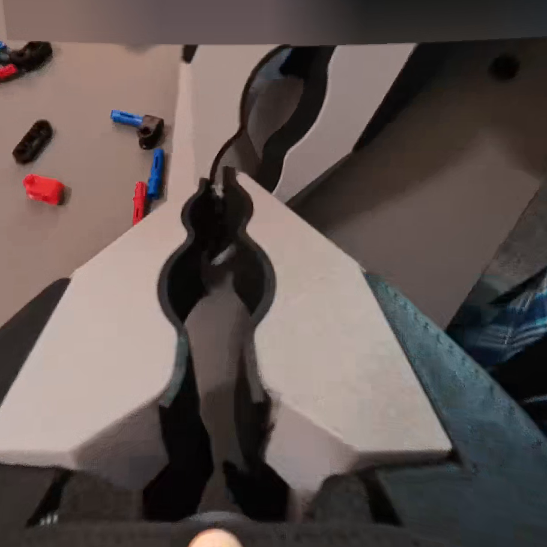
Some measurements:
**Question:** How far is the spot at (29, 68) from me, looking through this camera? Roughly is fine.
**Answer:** Looks like 21 cm.

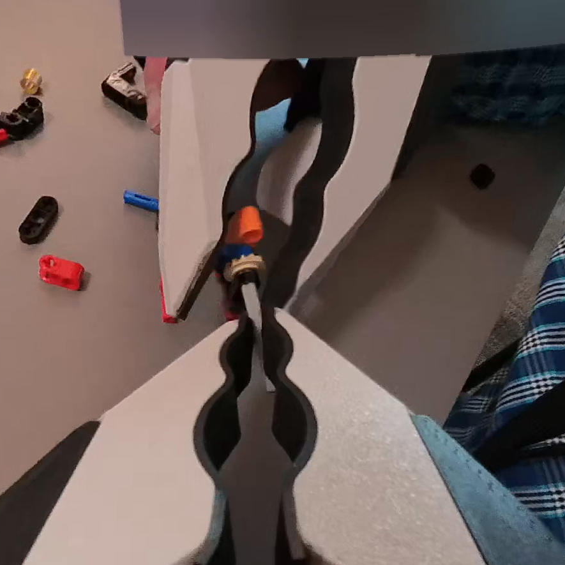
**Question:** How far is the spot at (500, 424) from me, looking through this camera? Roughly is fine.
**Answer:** Looks like 19 cm.

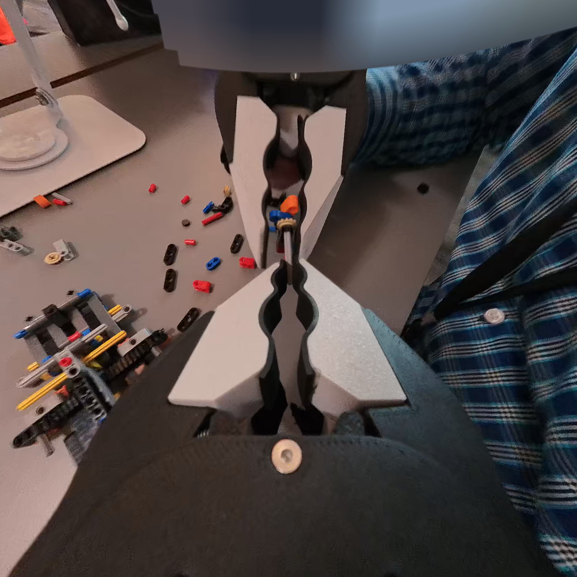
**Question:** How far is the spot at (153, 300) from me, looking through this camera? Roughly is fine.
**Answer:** Looks like 22 cm.

